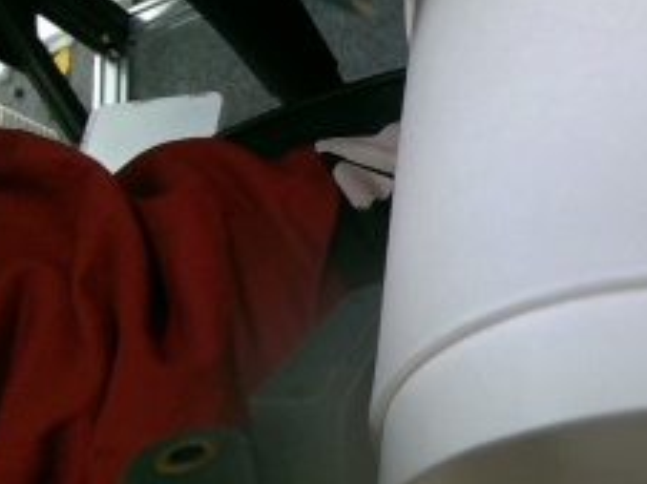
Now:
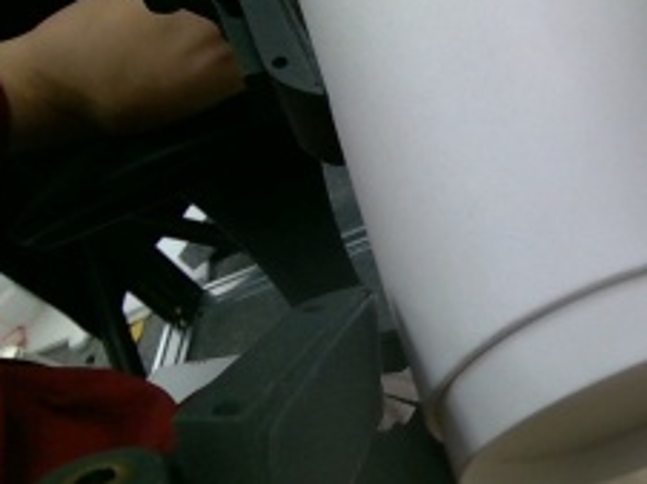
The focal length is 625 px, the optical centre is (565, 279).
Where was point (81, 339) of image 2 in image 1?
[1, 70]
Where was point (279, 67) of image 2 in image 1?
moved
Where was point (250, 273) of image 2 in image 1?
out of view
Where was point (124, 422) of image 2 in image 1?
[63, 198]
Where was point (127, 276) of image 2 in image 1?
out of view
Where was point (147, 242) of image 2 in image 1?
out of view
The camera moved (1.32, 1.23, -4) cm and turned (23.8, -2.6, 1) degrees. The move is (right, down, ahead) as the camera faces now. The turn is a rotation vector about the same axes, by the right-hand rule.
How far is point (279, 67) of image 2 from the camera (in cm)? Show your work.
In image 1: it moved, so can't triangulate
Estimated depth ≈ 12.1 cm
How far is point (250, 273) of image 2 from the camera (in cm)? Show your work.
In image 1: out of view, so can't triangulate
Estimated depth ≈ 147.0 cm
